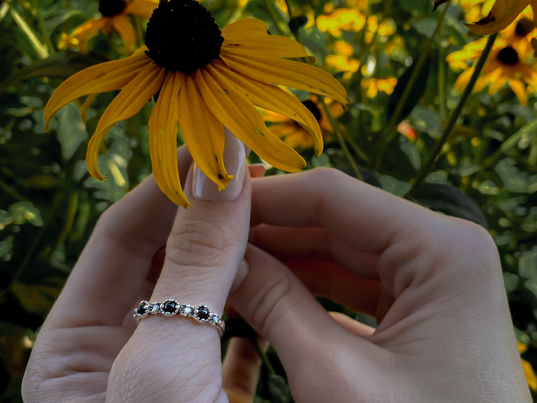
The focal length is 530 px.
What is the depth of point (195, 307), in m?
0.13
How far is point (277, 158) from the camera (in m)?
0.11
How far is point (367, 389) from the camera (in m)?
0.13
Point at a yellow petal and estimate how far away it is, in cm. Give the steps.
Pixel: (166, 139)
Endpoints: (166, 74), (172, 201)
Span in pixels = √((172 - 166)² + (201 - 74)²) = 127 px
Real span ≈ 2.7 cm
Depth = focal length × real span / span in pixels = 530 × 2.7 / 127 = 11.3 cm
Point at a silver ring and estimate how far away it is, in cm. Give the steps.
Pixel: (180, 311)
Endpoints: (137, 306), (224, 322)
Span in pixels = √((224 - 137)² + (322 - 306)²) = 88 px
Real span ≈ 2.1 cm
Depth = focal length × real span / span in pixels = 530 × 2.1 / 88 = 12.6 cm
